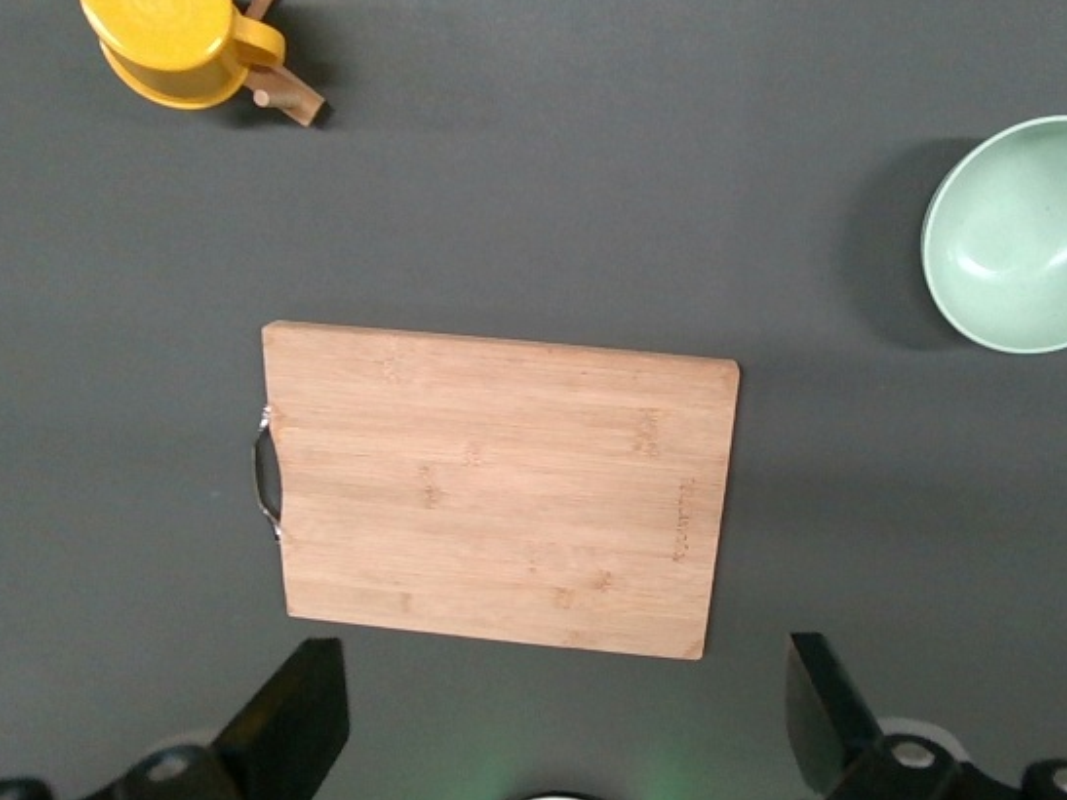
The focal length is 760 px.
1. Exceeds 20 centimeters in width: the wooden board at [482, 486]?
yes
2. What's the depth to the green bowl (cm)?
Roughly 46.4 centimeters.
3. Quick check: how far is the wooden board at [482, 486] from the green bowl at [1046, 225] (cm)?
About 40.9 centimeters apart.
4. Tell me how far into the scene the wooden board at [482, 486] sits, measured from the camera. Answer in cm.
It's about 54.7 centimeters away.
